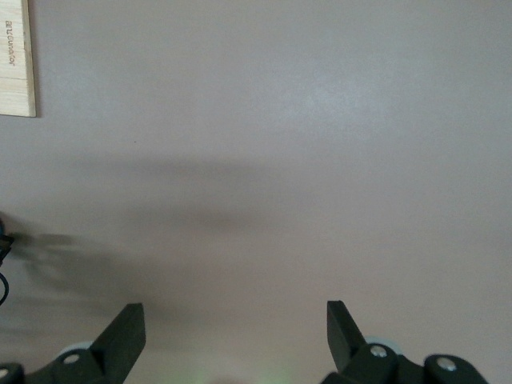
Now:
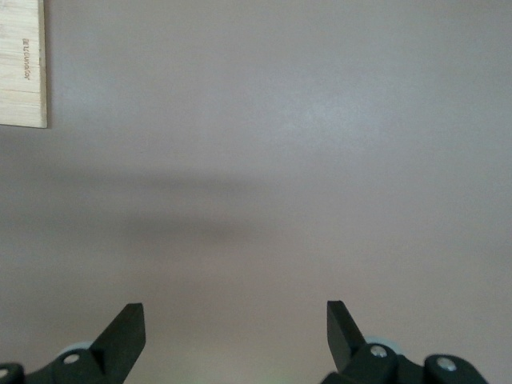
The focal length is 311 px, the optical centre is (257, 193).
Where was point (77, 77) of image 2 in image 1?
[65, 62]
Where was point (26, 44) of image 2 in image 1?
[8, 27]
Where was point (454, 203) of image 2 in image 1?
[464, 193]
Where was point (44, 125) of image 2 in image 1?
[32, 113]
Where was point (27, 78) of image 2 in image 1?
[12, 63]
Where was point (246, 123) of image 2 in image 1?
[245, 110]
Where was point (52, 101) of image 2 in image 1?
[40, 88]
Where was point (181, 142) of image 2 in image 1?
[176, 131]
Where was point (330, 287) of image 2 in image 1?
[333, 280]
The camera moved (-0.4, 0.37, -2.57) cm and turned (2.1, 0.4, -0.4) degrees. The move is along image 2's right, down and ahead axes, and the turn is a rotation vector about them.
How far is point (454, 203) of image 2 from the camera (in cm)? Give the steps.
In image 1: (464, 193)
Lens distortion: small
With the camera's turn undone = (464, 193) rotated by (-2.1, -0.4, 0.4) degrees = (461, 206)
Parallax in x = 461 − 454 = 7 px, too small to triangulate
Depth by eye ≈ 58.2 cm
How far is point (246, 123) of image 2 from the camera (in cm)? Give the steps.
In image 1: (245, 110)
Lens distortion: small
With the camera's turn undone = (245, 110) rotated by (-2.1, -0.4, 0.4) degrees = (243, 122)
Parallax in x = 243 − 246 = -3 px, too small to triangulate
Depth by eye ≈ 57.6 cm
